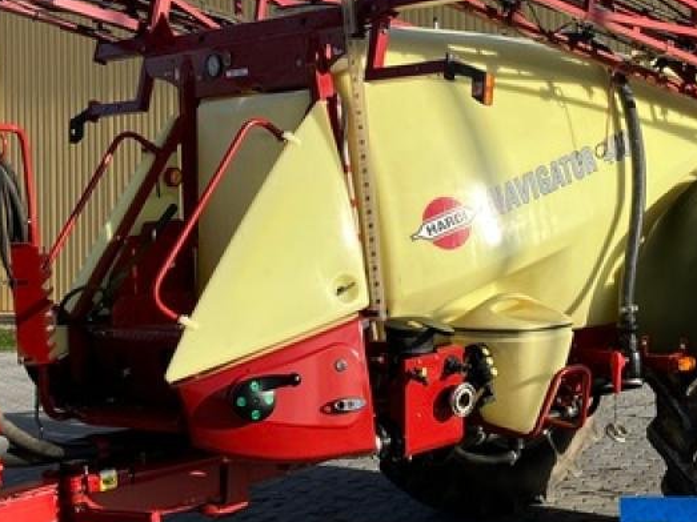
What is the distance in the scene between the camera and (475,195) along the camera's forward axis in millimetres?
4868

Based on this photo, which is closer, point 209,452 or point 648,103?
point 209,452

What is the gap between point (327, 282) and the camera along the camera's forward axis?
4.49 m

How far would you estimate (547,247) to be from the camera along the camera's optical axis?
5088mm

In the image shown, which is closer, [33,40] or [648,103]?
[648,103]

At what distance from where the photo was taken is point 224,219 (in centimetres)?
487

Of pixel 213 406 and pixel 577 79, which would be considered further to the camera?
pixel 577 79

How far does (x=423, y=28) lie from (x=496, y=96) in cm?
45

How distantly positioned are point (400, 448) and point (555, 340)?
720 millimetres

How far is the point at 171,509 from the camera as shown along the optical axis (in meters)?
4.58

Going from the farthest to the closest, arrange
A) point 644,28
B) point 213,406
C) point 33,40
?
1. point 33,40
2. point 644,28
3. point 213,406

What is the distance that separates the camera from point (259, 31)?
4.86m

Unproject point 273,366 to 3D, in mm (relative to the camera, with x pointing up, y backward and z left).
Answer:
(-340, -4399, 239)

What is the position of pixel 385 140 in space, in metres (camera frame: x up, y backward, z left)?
(0.43, -4.69, -0.13)

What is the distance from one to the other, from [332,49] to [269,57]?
0.29 metres

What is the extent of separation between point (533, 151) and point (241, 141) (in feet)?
3.81

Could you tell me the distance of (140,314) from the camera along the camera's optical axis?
5.02 m

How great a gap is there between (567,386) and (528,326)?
435mm

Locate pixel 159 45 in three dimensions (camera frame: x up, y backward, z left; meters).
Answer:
(0.84, -5.19, 0.73)

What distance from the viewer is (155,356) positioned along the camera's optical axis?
4.95 m

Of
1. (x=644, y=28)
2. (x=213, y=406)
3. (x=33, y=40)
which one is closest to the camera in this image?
(x=213, y=406)

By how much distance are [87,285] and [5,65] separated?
11869 millimetres

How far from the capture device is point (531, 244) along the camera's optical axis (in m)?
5.04
